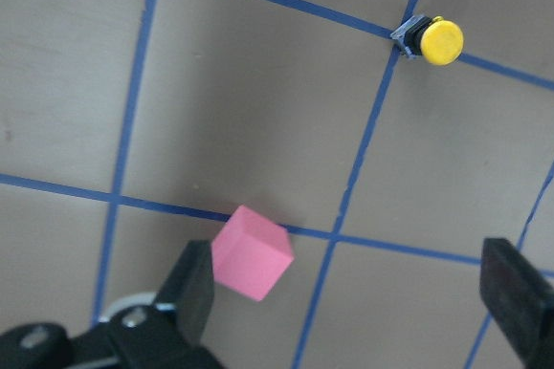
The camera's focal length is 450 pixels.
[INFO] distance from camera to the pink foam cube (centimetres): 43.5
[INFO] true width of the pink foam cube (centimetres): 8.0
